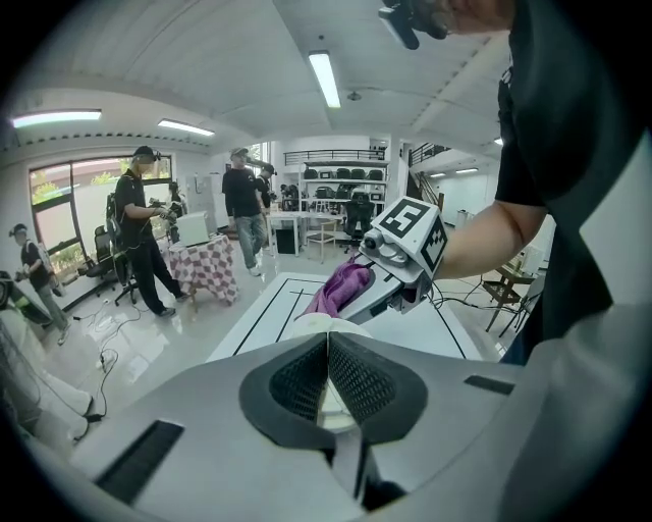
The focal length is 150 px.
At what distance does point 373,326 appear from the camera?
393mm

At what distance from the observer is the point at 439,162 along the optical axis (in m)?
5.075

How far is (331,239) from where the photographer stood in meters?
2.800

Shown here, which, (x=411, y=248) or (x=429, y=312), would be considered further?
(x=429, y=312)

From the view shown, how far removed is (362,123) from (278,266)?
3974 mm

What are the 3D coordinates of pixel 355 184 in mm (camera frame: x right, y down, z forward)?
(673, -1874, 3527)

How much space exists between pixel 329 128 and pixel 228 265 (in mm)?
4001

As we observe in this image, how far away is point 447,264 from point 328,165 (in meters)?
4.097

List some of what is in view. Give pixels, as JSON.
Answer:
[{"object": "cap", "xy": [307, 325]}]

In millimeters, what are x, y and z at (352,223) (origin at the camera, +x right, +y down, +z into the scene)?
(526, -759, 3119)

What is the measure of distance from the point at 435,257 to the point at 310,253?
10.308ft

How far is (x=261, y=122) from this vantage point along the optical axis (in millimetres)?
2872

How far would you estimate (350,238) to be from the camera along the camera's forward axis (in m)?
3.473

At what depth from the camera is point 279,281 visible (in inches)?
22.22

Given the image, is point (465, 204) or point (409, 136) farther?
point (465, 204)

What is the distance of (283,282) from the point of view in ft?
1.829

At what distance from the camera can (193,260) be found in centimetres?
116.0

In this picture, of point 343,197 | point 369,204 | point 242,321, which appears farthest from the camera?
point 343,197
